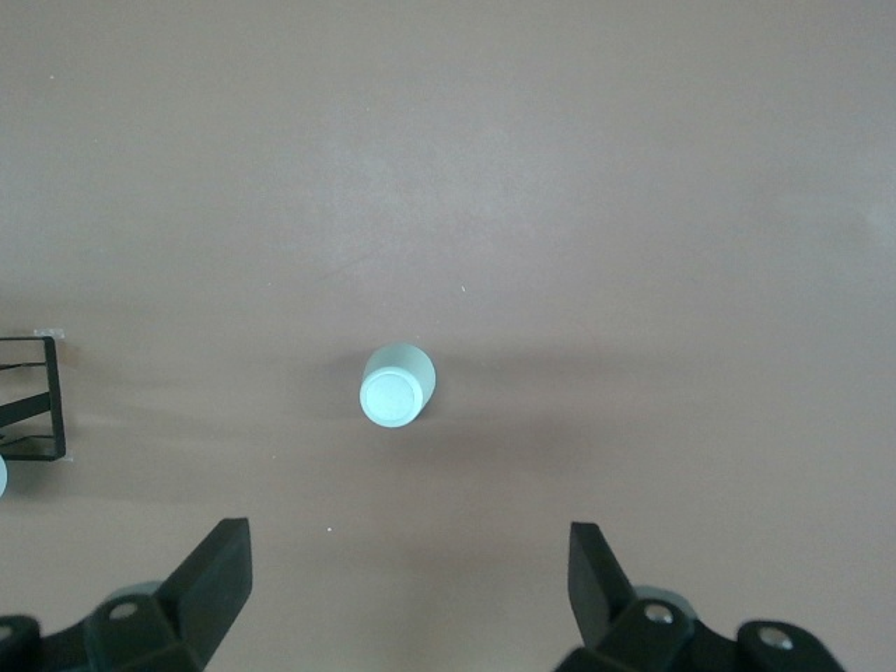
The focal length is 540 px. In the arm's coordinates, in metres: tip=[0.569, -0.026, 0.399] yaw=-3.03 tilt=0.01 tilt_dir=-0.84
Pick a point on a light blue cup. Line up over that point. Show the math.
Light blue cup: at (399, 371)
Going straight down, the gripper lands at: (440, 354)
Gap right in the picture ≈ -0.035 m
Gap up in the picture ≈ -0.003 m
Picture right, in the arm's axes = (cos(yaw), sin(yaw)) = (cos(-3.03), sin(-3.03)) = (-0.994, -0.111)
Picture up, in the arm's axes = (-sin(yaw), cos(yaw)) = (0.111, -0.994)
Move = gap right · picture right + gap up · picture up = -0.035 · (-0.994, -0.111) + (-0.003) · (0.111, -0.994) = (0.034, 0.007) m
New position = tip + move = (0.569, -0.026) + (0.034, 0.007) = (0.603, -0.019) m
Distance to move = √(0.034² + 0.007²) = 0.035 m
Lined up before the move (within 0.02 m)? 0.035 ≥ 0.02, so no
